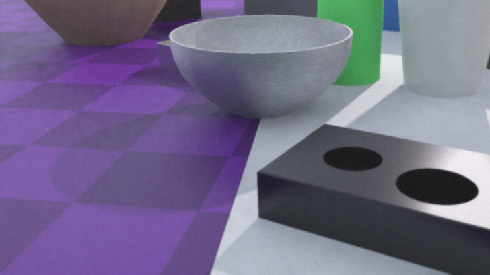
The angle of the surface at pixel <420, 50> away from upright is 7°.
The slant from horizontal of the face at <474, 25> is 83°.
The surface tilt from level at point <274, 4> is 90°.
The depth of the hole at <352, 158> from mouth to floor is 0.7 centimeters.
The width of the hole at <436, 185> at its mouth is 2.9 centimeters.
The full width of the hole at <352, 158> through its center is 2.4 centimeters.
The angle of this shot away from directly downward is 68°.
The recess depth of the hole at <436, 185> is 1.0 centimeters.
